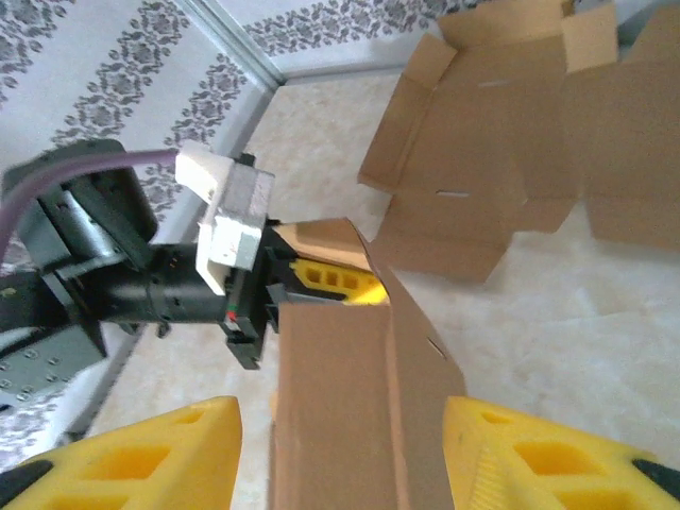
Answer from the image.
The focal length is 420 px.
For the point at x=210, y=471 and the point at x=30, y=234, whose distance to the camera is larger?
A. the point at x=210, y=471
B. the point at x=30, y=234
B.
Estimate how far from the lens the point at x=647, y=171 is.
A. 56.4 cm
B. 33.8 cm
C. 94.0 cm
B.
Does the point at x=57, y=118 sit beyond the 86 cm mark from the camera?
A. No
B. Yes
A.
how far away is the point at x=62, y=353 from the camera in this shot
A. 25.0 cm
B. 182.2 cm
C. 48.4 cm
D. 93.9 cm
A.
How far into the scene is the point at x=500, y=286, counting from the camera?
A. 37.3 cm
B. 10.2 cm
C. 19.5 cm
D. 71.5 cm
A.
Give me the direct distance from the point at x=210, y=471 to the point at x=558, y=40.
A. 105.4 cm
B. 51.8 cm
B.
